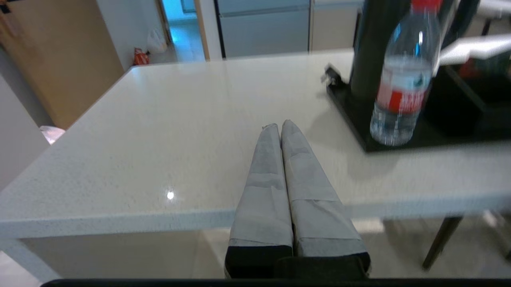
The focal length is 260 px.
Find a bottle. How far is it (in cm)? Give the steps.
Pixel: (412, 51)
Edge pixels: (383, 66), (431, 76)
Span in pixels = sqrt((431 - 383)^2 + (76 - 66)^2) = 49 px
Actual span ≈ 6.4 cm
Depth = focal length * actual span / span in pixels = 260 * 6.4 / 49 = 34.0 cm
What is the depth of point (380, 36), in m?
0.42
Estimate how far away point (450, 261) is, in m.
1.14
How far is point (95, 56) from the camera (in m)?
2.55
